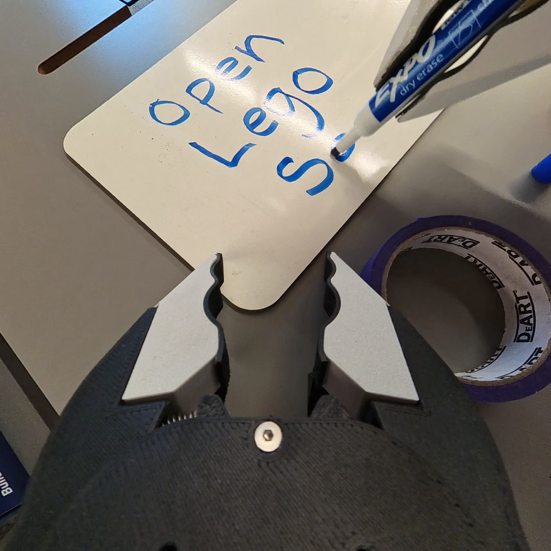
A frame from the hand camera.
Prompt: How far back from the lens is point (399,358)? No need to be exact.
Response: 3 inches

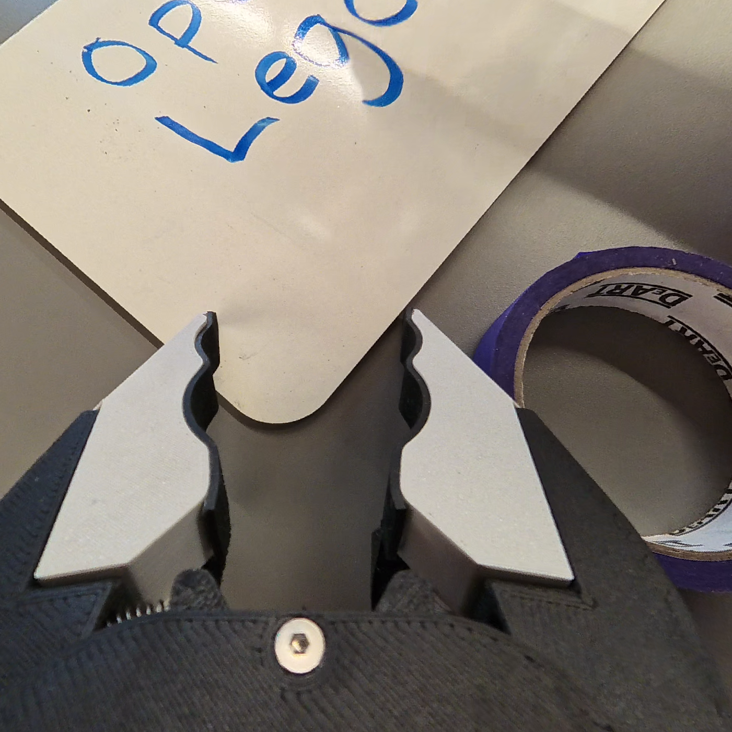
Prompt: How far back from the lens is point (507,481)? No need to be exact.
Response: 3 inches

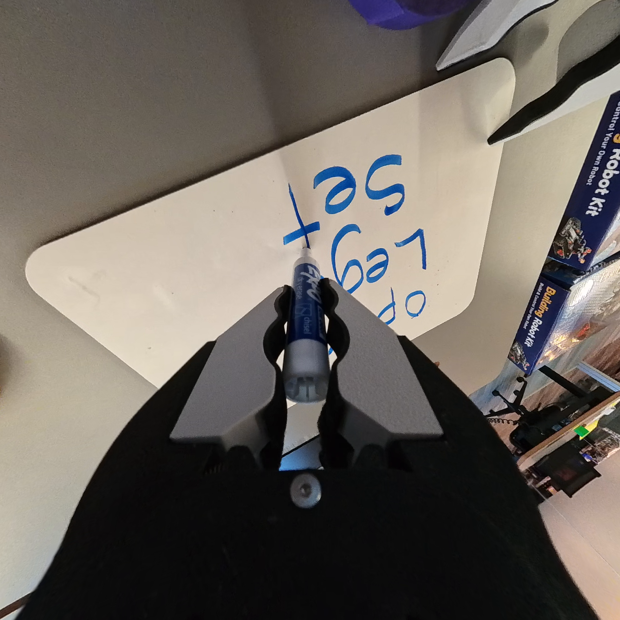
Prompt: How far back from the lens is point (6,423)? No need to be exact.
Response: 7 inches

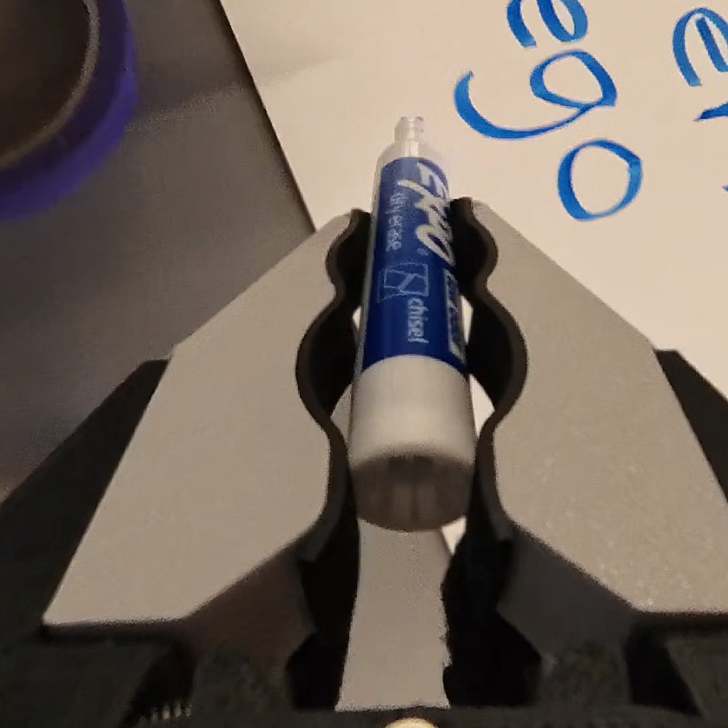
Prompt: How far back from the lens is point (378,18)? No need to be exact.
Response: 9 inches

